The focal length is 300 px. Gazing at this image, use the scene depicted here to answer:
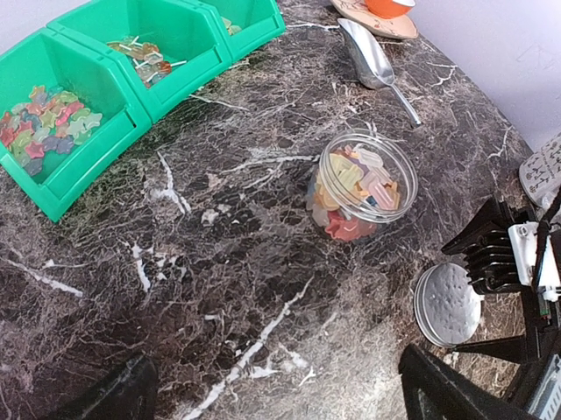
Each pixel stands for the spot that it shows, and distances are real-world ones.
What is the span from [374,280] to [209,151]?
0.191m

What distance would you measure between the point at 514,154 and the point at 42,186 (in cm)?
65.8

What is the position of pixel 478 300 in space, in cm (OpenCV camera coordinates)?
(21.2, 9.3, 25.3)

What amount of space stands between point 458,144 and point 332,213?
0.896ft

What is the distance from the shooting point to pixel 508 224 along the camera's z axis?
205 mm

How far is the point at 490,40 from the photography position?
1.554ft

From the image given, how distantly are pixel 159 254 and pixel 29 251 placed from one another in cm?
12.1

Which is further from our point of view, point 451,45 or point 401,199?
point 451,45

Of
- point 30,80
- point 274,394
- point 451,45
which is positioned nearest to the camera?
point 274,394

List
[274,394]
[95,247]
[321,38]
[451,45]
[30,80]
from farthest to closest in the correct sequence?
[451,45], [321,38], [30,80], [95,247], [274,394]

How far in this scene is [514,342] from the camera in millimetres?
159

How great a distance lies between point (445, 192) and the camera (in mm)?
321

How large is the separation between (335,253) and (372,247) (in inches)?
1.53

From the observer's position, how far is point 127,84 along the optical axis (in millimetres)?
216

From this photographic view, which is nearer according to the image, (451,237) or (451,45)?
(451,237)

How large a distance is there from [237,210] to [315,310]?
105 mm

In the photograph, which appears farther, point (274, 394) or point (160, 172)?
point (160, 172)

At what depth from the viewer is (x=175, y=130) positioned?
0.280m

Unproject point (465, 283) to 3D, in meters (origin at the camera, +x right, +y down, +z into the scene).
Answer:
(0.193, 0.073, 0.256)

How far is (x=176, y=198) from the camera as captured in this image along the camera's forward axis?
0.815 feet

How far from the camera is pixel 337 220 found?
244 mm

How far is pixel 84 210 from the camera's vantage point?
0.737 ft

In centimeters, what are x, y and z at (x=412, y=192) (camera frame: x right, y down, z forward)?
(11.4, -1.5, 22.9)
